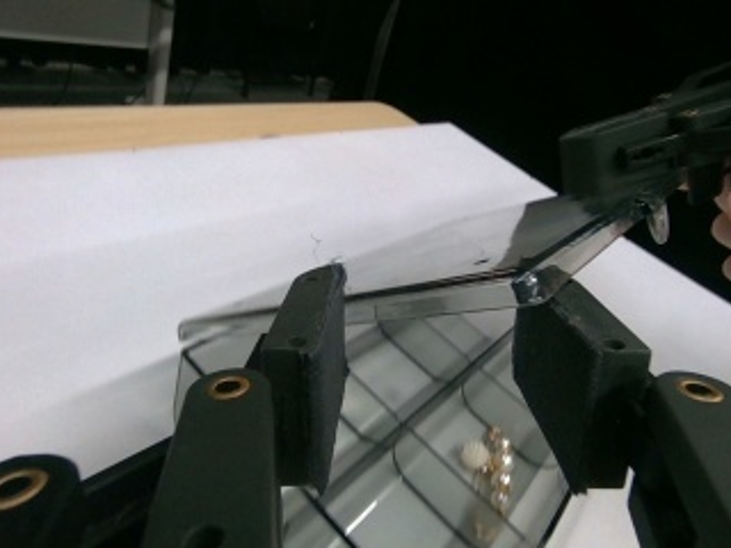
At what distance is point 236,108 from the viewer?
48.4cm

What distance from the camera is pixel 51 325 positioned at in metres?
0.205

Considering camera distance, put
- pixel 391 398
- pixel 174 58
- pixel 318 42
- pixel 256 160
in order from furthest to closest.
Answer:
1. pixel 318 42
2. pixel 174 58
3. pixel 256 160
4. pixel 391 398

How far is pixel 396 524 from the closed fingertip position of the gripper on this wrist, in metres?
0.114

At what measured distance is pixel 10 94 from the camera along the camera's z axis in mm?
1622

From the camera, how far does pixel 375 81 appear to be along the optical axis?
146.6 centimetres

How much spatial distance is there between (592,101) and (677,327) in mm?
901

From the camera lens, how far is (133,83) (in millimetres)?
1976

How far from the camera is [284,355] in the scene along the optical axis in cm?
7.2

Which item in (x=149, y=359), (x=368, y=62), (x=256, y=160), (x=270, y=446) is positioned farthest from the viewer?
(x=368, y=62)

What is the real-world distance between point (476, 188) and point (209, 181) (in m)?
0.261

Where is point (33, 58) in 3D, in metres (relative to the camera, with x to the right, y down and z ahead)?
(-1.180, -0.769, 1.795)

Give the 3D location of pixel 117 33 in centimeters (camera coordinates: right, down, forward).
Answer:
(-77.9, -76.0, 158.0)

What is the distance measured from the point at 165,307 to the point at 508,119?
3.985 feet

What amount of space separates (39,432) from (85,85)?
6.673ft

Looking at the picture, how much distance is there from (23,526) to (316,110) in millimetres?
546

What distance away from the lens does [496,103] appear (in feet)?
4.216

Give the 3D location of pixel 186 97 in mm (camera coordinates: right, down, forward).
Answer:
(-741, -735, 2074)

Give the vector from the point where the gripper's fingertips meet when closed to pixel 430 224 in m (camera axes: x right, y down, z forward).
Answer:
(0.036, -0.045, 0.274)

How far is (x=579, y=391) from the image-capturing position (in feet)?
0.239

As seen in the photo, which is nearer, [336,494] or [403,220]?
[336,494]

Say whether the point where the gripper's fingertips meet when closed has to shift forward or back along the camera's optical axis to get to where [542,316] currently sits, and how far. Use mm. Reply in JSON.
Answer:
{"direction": "back", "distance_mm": 27}

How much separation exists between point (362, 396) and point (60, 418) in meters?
0.117

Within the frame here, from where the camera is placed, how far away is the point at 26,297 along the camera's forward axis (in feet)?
0.694

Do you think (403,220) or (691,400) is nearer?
(691,400)

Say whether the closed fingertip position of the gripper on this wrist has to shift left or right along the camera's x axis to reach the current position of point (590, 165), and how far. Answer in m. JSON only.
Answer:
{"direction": "right", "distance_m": 0.072}

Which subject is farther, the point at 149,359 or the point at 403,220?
the point at 403,220
